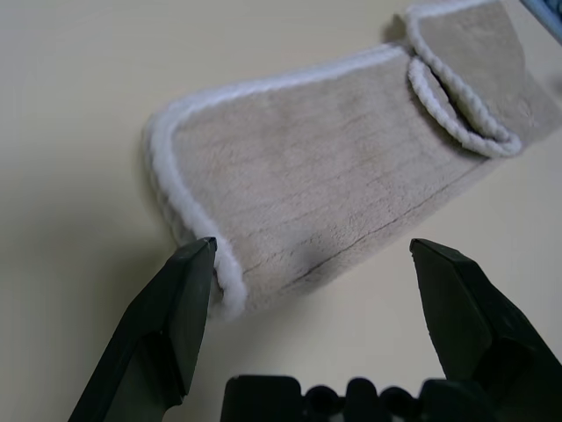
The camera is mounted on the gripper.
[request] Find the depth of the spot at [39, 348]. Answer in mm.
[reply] 142 mm.
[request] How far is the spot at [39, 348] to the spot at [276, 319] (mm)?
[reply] 107 mm.
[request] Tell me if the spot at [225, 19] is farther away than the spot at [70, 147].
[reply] Yes.
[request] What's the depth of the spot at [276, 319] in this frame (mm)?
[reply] 183 mm.
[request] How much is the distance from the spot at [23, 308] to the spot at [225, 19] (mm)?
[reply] 204 mm.
